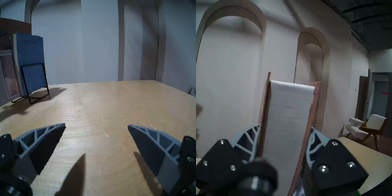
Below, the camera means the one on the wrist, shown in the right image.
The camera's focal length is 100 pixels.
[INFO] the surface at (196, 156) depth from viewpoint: 87 cm
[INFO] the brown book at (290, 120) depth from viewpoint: 9 cm
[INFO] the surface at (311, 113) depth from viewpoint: 9 cm
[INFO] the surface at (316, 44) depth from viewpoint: 187 cm
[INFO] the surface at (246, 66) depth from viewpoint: 120 cm
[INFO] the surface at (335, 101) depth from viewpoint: 205 cm
